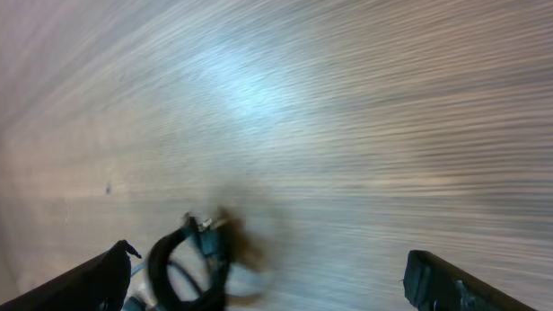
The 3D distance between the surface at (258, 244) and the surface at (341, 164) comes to 10.0 cm.
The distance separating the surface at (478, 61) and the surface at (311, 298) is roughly 18.4 cm.
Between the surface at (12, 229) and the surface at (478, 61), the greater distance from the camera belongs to the surface at (12, 229).
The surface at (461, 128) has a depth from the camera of 14.1 cm.
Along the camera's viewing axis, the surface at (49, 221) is 47.4 cm out.
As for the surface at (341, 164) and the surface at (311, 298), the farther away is the surface at (311, 298).
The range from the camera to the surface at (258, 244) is 23.2 cm.
